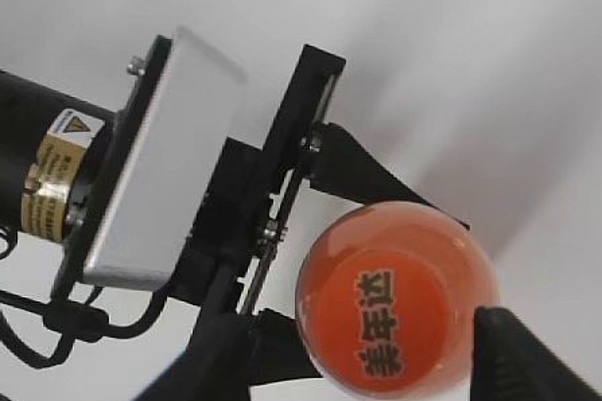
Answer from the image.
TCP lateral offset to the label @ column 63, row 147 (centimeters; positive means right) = -10.3
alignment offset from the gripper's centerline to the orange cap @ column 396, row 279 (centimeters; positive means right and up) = (0.8, 0.6)
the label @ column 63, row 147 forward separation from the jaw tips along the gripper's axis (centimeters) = 12.8
